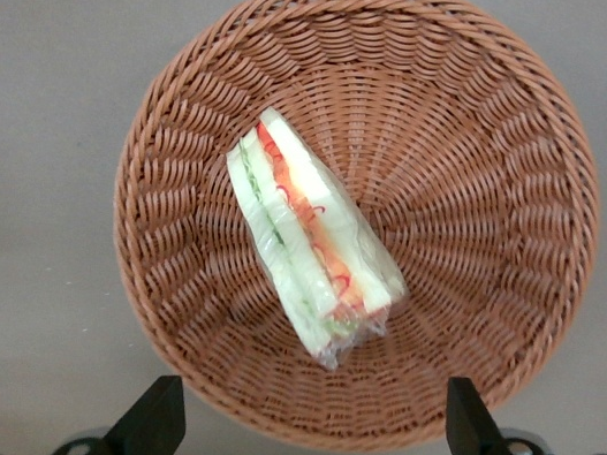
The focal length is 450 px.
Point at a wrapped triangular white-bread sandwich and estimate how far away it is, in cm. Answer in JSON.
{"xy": [312, 243], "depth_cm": 22.0}
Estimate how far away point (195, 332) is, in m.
0.302
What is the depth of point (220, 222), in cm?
30.7
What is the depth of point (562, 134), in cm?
25.1
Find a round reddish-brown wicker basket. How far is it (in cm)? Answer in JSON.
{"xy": [505, 179], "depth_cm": 30.3}
